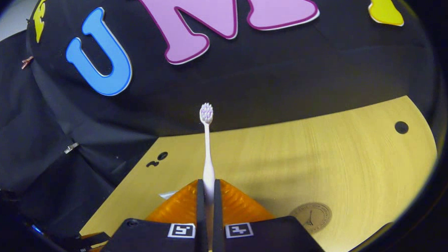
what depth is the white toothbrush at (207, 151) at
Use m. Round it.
0.16 metres
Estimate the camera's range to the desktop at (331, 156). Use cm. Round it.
33 centimetres
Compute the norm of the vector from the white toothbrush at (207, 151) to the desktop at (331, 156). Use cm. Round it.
33 centimetres
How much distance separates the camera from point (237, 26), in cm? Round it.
26 centimetres
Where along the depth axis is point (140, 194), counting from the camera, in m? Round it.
0.47 metres
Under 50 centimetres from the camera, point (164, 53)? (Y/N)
Y
